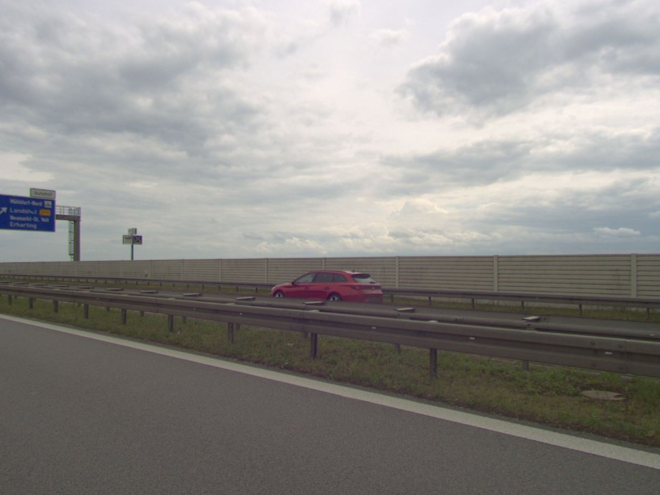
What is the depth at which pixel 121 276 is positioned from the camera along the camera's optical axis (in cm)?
4410

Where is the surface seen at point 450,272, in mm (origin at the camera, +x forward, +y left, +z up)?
(22200, -5404, -1089)

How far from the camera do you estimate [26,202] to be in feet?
167

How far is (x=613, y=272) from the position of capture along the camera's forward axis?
58.6 feet

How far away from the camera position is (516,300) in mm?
18353

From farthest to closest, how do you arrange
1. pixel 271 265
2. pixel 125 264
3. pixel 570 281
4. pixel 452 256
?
pixel 125 264, pixel 271 265, pixel 452 256, pixel 570 281

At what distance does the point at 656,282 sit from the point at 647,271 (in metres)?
0.47

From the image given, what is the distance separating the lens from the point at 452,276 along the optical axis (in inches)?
870

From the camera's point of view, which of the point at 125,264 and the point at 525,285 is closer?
the point at 525,285

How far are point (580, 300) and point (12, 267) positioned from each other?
230ft

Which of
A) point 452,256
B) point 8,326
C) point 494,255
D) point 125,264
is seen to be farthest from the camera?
point 125,264

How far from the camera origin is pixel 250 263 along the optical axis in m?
31.9

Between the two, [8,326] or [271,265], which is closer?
[8,326]

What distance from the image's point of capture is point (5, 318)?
43.3 ft

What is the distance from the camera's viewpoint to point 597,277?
59.8 ft

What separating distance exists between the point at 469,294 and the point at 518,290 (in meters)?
2.19

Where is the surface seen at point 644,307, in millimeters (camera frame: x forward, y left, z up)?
(15669, -9936, -1850)

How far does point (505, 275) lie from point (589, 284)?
125 inches

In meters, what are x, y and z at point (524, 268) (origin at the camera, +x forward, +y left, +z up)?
(19.99, -7.86, -0.81)

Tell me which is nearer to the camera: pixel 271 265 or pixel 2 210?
pixel 271 265

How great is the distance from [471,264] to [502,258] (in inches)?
55.6

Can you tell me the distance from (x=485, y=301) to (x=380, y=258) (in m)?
5.90

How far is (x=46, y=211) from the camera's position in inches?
2064
